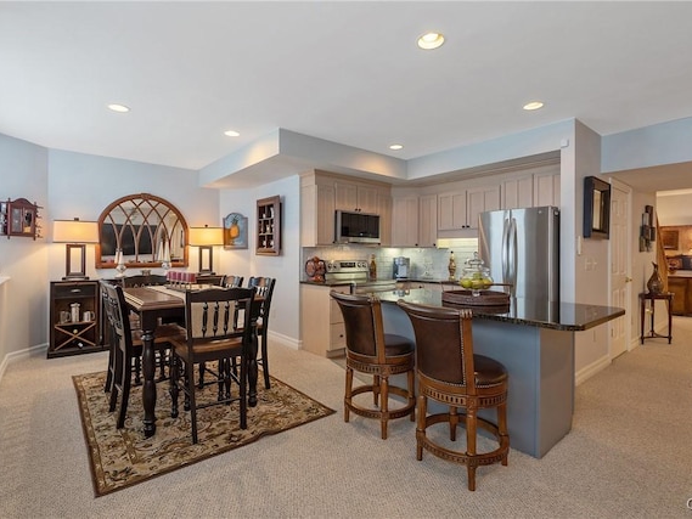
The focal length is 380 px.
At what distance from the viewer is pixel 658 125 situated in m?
3.76

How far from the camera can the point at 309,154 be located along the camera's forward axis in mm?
4231

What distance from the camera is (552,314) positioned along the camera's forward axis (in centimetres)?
224

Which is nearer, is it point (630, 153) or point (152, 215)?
point (630, 153)

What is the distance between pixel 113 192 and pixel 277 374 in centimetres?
364

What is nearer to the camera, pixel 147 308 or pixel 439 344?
pixel 439 344

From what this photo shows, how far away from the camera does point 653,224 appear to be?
5.70 metres

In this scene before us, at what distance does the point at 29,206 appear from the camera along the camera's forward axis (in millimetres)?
4459

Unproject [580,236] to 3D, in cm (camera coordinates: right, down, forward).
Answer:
(229, -22, 372)

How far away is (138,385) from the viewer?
132 inches

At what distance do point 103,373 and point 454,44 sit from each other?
4310 mm

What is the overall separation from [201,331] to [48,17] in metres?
2.00

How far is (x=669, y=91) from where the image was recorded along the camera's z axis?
119 inches

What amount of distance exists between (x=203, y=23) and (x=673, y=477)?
3.74m

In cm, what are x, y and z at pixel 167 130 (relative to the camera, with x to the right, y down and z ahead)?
(-193, -139, 412)

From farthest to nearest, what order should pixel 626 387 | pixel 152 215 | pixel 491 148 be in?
1. pixel 152 215
2. pixel 491 148
3. pixel 626 387

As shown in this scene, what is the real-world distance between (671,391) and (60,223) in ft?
22.1

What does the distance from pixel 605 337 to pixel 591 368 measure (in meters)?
0.53

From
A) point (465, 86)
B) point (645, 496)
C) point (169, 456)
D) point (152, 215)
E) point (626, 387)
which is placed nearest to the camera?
point (645, 496)

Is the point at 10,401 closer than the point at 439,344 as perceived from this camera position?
No

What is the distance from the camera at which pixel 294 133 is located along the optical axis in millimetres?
4103

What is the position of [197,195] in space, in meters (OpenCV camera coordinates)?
(-2.39, -1.04, 6.15)

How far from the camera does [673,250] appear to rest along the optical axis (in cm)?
808
